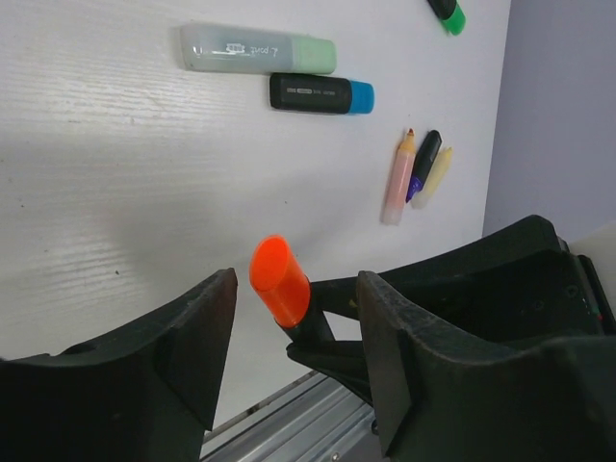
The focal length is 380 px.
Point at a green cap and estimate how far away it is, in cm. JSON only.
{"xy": [313, 53], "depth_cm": 25.8}
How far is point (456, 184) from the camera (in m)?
0.527
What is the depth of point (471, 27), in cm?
47.5
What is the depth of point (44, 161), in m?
0.170
